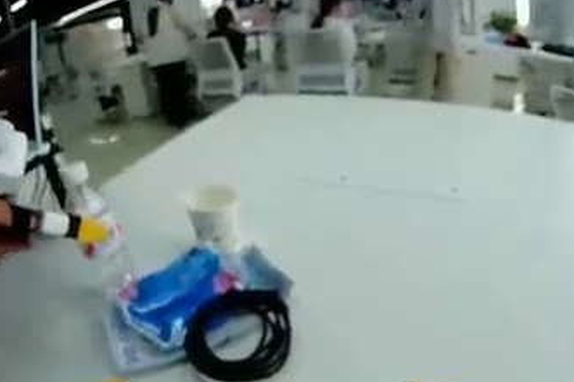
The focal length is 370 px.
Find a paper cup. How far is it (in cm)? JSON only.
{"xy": [211, 203], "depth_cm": 48.8}
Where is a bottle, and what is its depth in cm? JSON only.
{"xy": [114, 275], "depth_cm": 46.7}
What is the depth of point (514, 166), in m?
0.60
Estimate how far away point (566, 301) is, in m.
0.32
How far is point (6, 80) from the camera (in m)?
0.57
